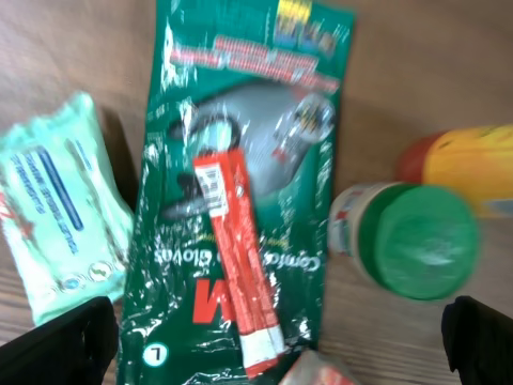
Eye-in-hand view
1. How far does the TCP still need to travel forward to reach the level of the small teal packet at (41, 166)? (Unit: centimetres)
11
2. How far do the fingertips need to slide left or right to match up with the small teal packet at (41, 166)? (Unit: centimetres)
left: 13
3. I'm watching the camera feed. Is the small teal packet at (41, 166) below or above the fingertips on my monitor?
above
